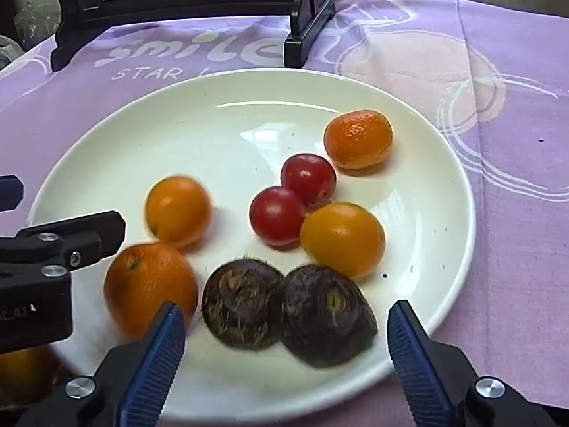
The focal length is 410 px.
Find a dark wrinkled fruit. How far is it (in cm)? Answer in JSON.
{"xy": [326, 325], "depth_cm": 15.3}
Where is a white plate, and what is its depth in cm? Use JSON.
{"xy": [228, 129], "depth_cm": 29.1}
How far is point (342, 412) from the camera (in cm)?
15.7
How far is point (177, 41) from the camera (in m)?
0.43
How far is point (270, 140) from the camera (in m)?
0.28
